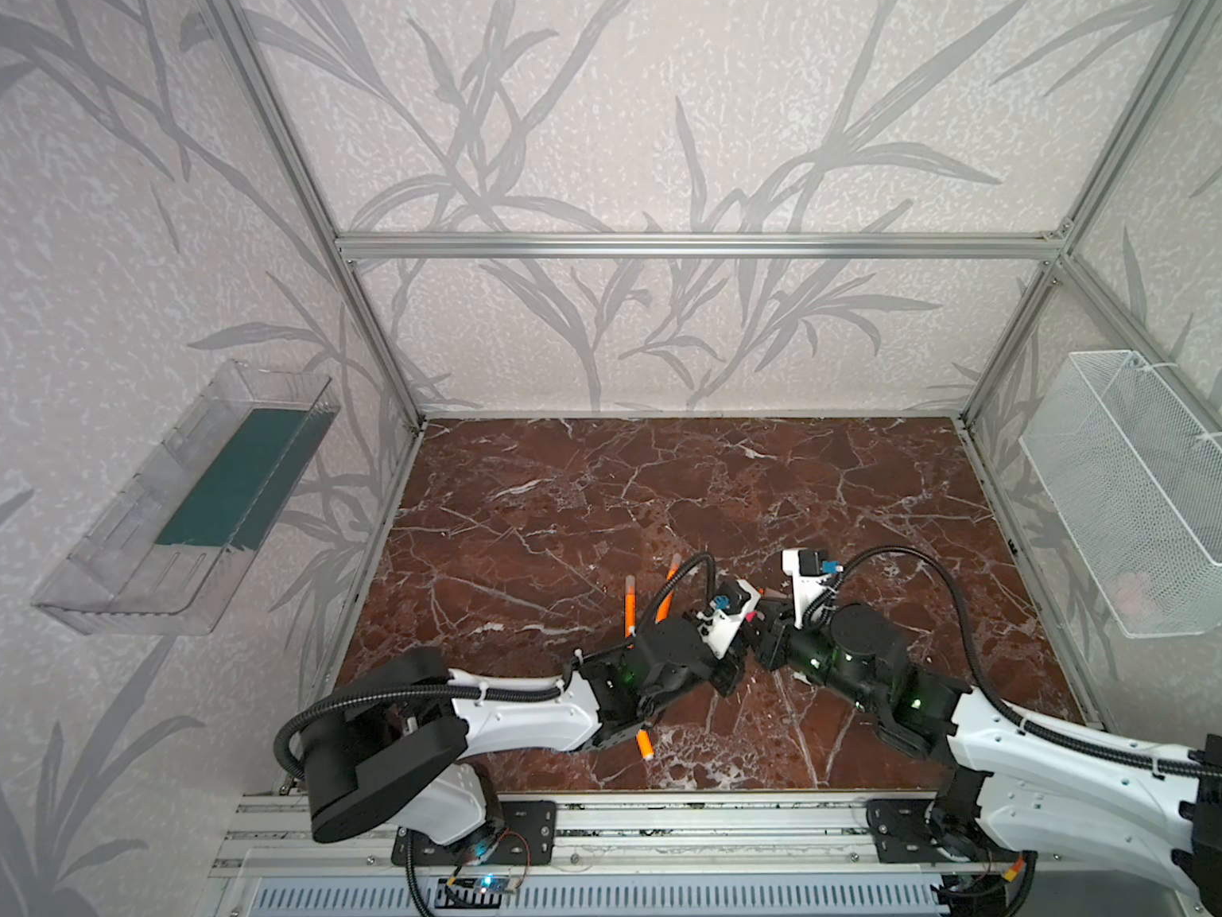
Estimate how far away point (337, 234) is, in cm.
94.5
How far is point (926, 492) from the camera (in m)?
1.116
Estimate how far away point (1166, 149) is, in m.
0.799
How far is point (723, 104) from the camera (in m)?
0.829
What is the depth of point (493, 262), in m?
1.008
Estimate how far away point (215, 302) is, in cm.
74.4
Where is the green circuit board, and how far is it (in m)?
(489, 883), 0.718 m
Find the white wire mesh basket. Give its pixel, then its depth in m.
(1177, 545), 0.635 m
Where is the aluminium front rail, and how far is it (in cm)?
(599, 838), 76.1 cm
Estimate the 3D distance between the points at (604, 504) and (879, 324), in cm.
62.9
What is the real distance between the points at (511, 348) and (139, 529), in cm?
65.4
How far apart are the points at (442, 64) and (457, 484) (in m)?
0.677
